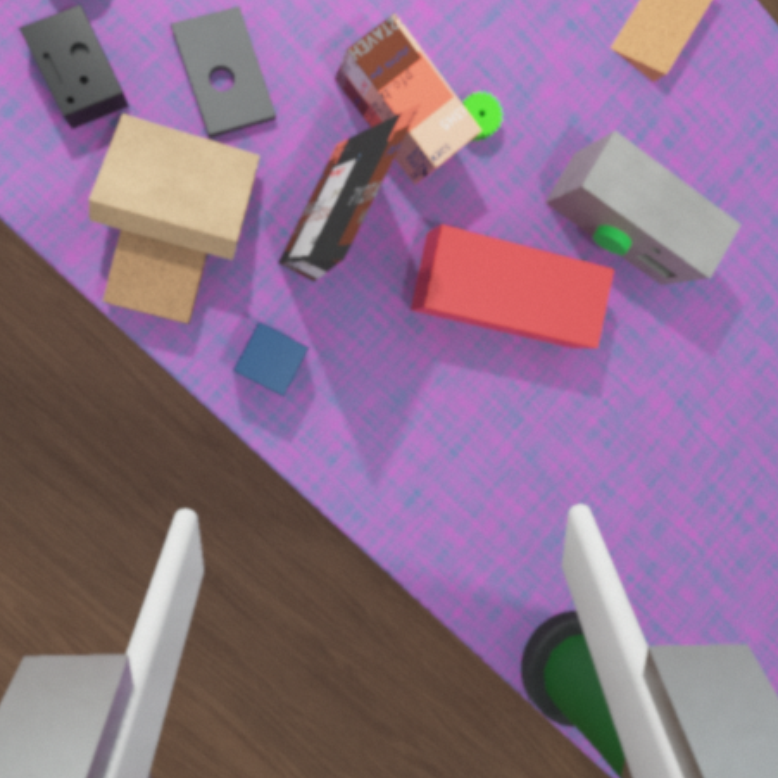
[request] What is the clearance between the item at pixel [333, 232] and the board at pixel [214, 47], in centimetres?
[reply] Roughly 4.8 centimeters.
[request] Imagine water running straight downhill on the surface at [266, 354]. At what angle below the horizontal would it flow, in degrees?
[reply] Roughly 0 degrees.
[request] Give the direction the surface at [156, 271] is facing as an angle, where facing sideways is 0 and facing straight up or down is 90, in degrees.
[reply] Roughly 90 degrees.
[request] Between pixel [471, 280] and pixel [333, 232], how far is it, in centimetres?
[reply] Roughly 13.0 centimeters.
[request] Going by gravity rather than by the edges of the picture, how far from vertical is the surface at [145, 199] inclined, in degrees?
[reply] Roughly 61 degrees.
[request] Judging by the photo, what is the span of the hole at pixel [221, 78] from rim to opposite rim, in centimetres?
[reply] Roughly 1.9 centimeters.
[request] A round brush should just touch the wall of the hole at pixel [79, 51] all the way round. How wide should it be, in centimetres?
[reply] Roughly 1.2 centimeters.
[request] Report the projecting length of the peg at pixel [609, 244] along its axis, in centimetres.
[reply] Roughly 0.9 centimeters.
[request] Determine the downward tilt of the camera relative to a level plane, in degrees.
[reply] Roughly 78 degrees.
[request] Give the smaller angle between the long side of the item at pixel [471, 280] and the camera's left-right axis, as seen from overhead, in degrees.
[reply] Roughly 12 degrees.
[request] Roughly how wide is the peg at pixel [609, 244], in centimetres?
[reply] Roughly 2.9 centimeters.
